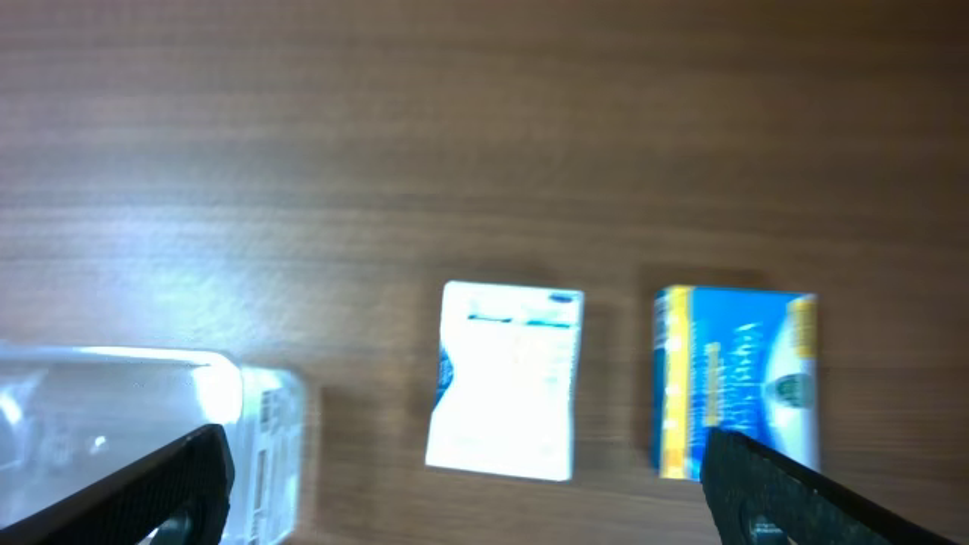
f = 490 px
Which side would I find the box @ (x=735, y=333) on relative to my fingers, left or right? right
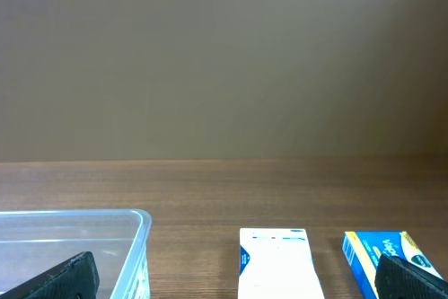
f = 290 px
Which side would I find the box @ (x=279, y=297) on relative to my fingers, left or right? right
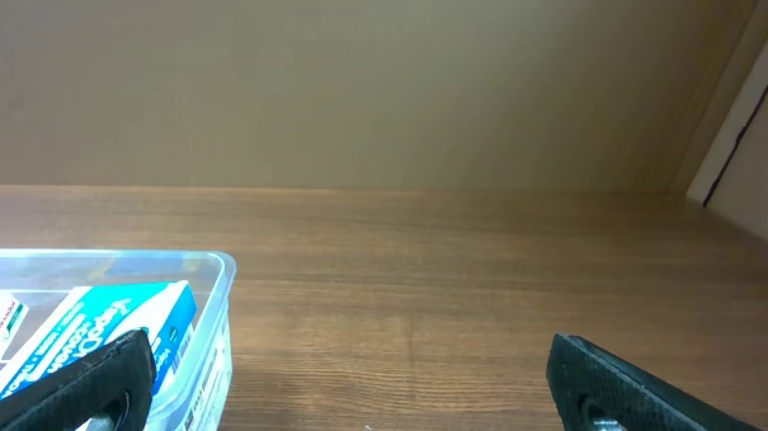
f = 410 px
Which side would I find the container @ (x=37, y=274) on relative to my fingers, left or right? left
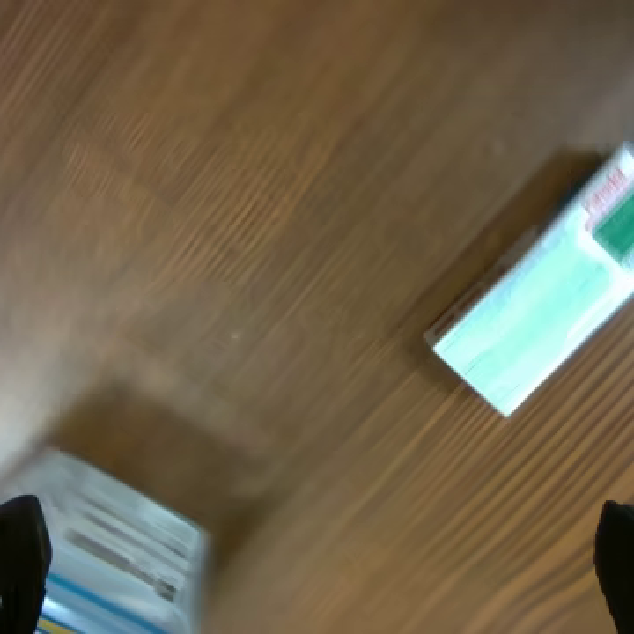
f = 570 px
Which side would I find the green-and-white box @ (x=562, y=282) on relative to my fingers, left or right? right
